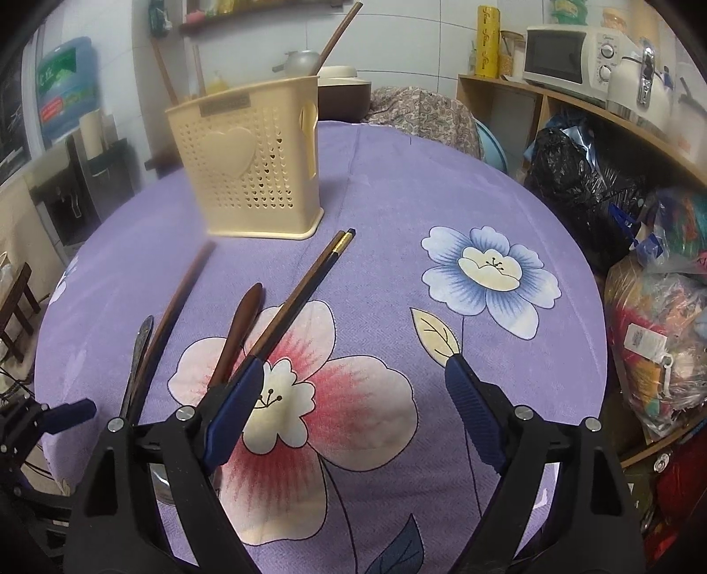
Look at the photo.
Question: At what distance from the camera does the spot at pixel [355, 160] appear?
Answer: 41.0 cm

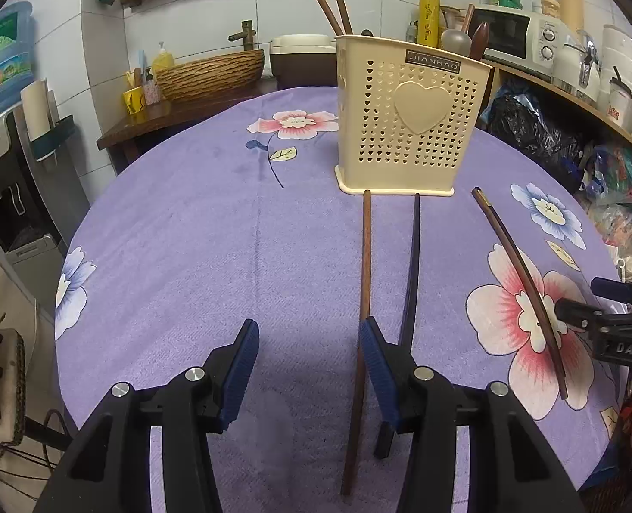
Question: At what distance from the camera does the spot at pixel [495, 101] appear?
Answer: 59.5 cm

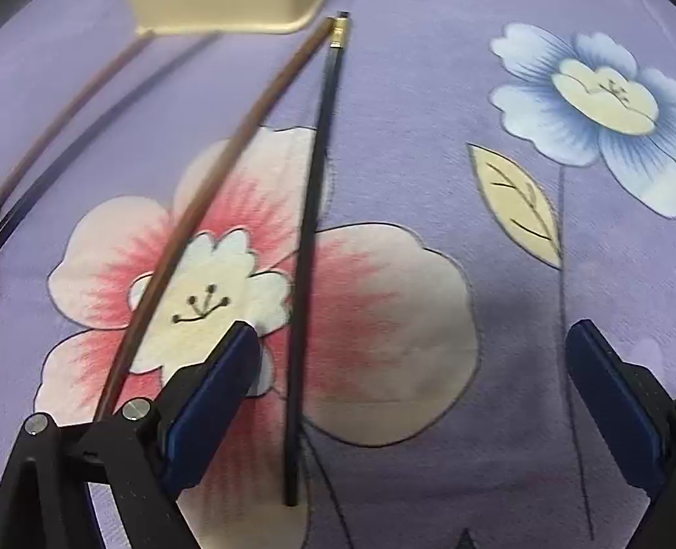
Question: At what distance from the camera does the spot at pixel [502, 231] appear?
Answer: 13.6 cm

